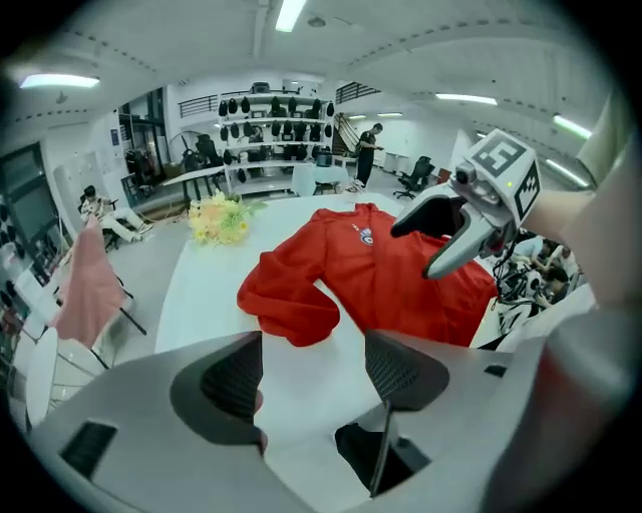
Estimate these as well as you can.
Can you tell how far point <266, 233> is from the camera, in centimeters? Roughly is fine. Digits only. 37
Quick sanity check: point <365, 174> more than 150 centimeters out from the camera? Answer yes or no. Yes
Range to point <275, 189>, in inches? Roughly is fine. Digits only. 112
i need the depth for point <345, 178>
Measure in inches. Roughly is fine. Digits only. 92
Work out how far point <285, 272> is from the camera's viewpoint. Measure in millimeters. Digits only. 203
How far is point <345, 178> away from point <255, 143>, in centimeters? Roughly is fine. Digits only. 171
